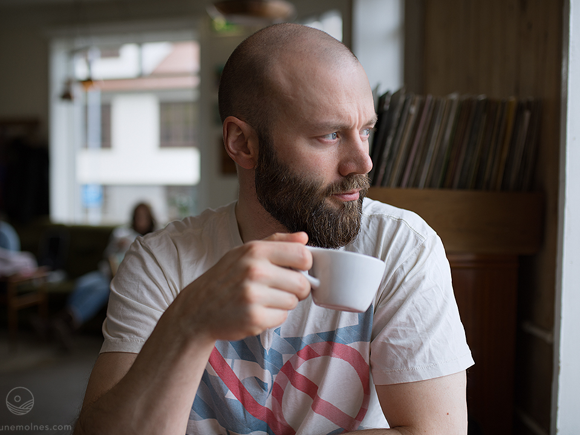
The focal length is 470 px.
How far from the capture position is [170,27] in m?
5.65

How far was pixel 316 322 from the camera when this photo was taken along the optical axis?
93cm

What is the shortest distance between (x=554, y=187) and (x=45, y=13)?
21.6ft

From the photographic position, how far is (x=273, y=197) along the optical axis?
100 cm

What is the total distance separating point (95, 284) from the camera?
4.43 metres

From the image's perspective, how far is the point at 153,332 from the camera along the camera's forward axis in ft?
2.36

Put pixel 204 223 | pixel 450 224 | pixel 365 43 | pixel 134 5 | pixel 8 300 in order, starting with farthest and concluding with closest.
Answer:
pixel 134 5 → pixel 8 300 → pixel 365 43 → pixel 450 224 → pixel 204 223

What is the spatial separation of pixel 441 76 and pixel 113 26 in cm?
489

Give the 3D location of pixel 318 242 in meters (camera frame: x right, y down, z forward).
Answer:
(0.06, 0.05, 0.97)

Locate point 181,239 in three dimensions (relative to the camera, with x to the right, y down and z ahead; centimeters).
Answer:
(-24, 5, 104)

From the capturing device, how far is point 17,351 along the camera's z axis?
4106 mm

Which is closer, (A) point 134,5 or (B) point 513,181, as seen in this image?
(B) point 513,181

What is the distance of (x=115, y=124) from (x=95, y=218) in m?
1.30

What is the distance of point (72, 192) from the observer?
6376 millimetres

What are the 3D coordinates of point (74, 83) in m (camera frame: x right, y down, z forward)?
(-2.43, -1.50, 5.36)

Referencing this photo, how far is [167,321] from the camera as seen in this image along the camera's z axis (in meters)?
0.71

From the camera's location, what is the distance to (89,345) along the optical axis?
4.25 meters

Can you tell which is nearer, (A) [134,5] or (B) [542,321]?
(B) [542,321]

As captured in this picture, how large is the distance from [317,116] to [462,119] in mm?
861

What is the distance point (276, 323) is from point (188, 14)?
5.63 metres

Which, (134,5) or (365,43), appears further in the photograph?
(134,5)

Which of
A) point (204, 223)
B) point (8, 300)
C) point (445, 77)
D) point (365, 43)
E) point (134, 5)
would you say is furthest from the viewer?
point (134, 5)

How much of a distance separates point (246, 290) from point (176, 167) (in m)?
5.68
